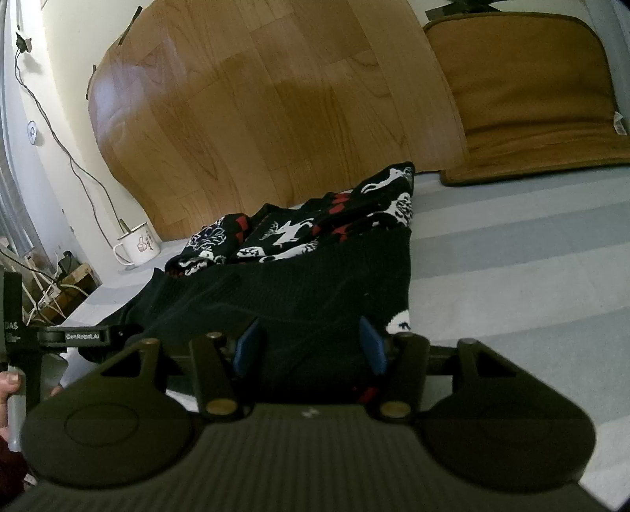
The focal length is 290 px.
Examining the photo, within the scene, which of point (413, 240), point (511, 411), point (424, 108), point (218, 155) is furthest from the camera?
point (218, 155)

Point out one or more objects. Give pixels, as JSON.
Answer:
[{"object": "sweater", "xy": [315, 284]}]

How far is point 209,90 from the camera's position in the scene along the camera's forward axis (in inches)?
16.58

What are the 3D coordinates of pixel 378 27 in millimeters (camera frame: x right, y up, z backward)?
(86, 331, -308)

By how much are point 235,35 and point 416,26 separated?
0.280m

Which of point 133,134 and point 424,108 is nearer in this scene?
point 424,108

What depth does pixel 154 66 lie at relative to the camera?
410 mm

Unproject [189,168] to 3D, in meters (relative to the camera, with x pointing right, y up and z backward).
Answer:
(-0.250, 0.187, -0.520)

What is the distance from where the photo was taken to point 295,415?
0.056 metres

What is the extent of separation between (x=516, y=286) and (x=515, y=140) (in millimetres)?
320

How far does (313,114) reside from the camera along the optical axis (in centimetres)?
41.0

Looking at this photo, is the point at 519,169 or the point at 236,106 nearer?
the point at 519,169

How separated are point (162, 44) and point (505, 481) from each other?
656mm

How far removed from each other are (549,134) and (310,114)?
0.376m

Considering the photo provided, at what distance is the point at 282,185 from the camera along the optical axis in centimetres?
49.4

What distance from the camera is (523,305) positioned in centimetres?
14.0

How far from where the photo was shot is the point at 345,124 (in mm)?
406

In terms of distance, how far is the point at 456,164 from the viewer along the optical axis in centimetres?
37.6
